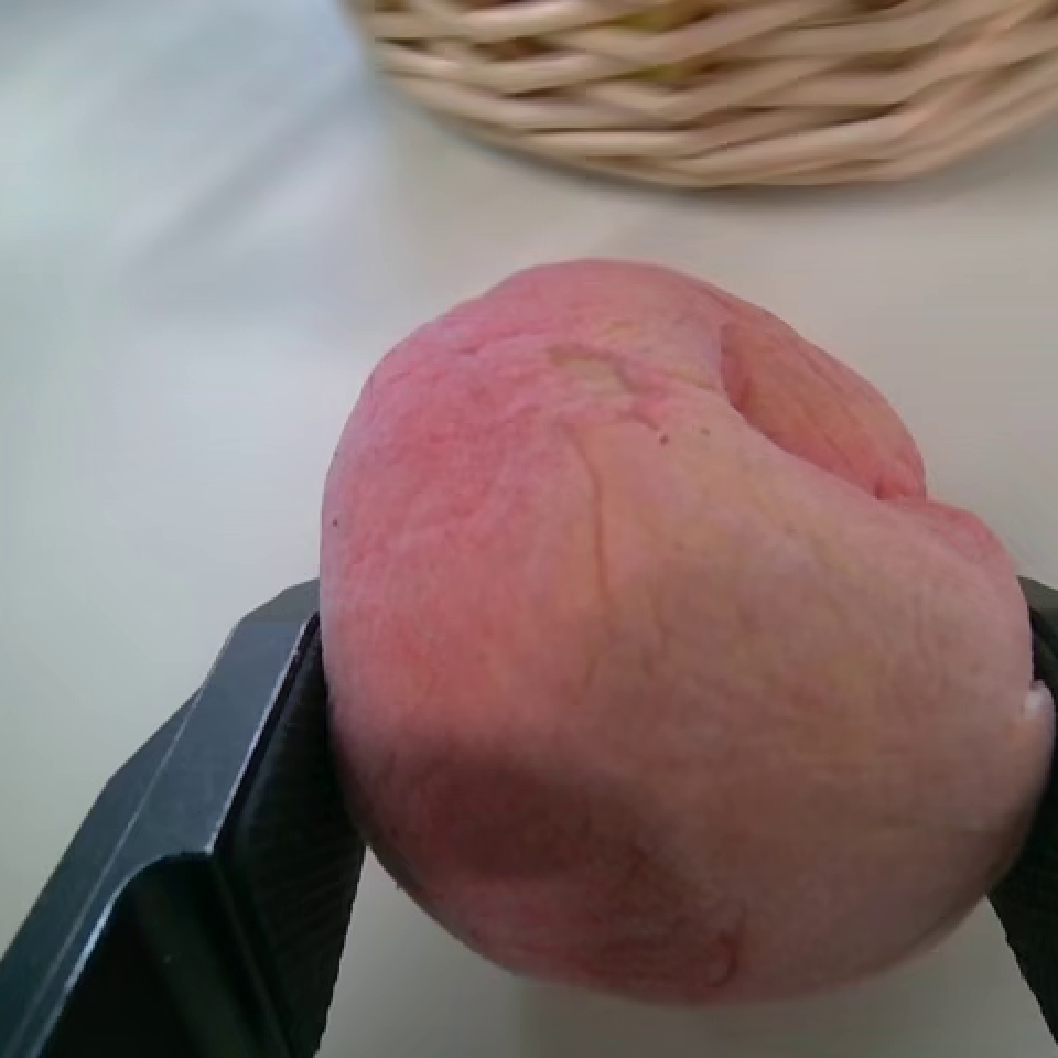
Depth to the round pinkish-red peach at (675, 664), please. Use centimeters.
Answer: Looks like 5.7 cm.
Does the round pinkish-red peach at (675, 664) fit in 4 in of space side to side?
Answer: yes
